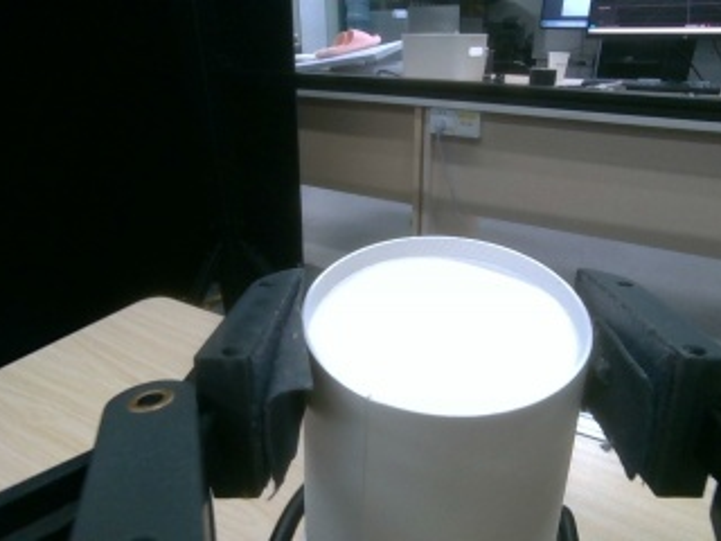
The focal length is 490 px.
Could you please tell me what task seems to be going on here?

A robot gripper seems to be grasping or about to grasp a white cylindrical container.

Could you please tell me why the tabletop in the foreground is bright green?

The tabletop isn't green; it's a light wood colour.

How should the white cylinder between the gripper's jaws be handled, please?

Grip its sides gently and keep it upright.

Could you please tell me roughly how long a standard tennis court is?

About 23.8 metres (78 feet).

From where the camera stands, is the spot seen at (442, 339) or the surface at (158, 59) closer?

The spot seen at (442, 339).

